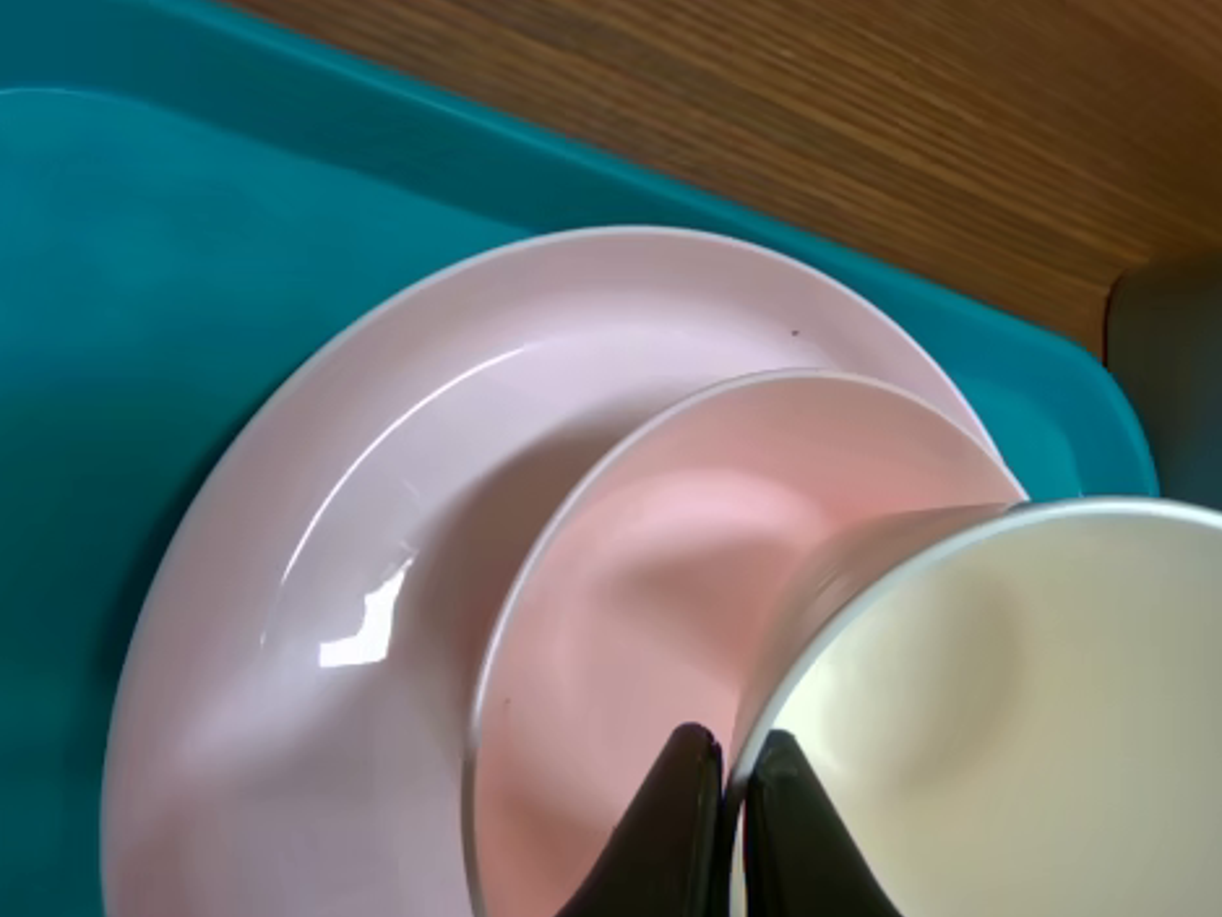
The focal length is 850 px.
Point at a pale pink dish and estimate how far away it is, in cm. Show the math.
Position in the image: (793, 454)
Opposite edges: (469, 785), (908, 393)
Span in the image = √((908 − 469)² + (785 − 393)²) = 589 px
True span ≈ 10.8 cm
Distance from the camera = focal length × true span ÷ span in the image = 850 × 10.8 ÷ 589 = 15.6 cm
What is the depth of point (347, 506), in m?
0.144
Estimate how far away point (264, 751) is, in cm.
13.0
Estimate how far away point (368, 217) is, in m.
0.158
